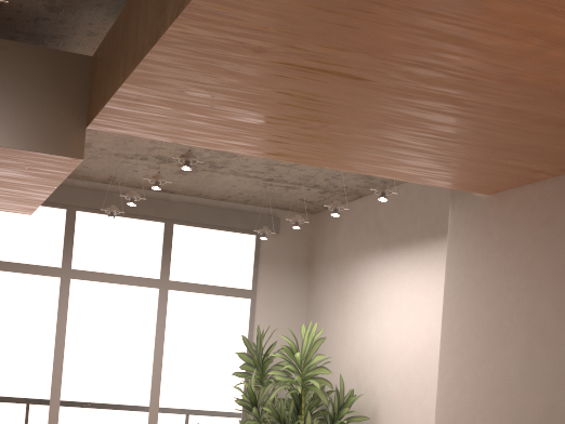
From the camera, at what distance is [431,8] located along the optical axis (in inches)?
134

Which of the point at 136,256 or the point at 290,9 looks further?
the point at 136,256

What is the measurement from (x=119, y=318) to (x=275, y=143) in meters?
4.82

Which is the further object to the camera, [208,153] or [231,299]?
[231,299]

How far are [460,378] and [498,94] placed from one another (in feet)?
8.16

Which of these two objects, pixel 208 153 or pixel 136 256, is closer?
pixel 208 153

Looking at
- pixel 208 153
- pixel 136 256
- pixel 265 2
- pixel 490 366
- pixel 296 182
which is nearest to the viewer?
pixel 265 2

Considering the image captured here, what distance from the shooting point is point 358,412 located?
29.3ft

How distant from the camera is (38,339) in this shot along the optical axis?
9.30 m

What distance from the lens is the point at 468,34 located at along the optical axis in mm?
3618

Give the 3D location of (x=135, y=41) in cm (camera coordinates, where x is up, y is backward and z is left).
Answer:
(74, -431, 64)

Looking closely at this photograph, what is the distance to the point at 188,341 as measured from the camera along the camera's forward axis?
9.88m

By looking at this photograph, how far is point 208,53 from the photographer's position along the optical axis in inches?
158

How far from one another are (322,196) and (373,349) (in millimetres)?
1692

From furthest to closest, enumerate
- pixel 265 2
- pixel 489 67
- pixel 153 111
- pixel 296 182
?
pixel 296 182, pixel 153 111, pixel 489 67, pixel 265 2

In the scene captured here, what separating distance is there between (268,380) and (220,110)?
5.36m

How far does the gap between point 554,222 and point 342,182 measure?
355 cm

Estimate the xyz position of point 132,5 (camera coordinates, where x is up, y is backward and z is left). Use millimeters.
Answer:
(921, -4469, 680)

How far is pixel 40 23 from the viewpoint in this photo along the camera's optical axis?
18.1 feet

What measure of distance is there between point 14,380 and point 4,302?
77 centimetres

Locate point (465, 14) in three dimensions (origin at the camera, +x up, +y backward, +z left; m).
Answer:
(0.67, -3.45, -0.63)

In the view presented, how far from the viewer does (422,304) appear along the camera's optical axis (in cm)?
817

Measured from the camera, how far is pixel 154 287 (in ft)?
32.2
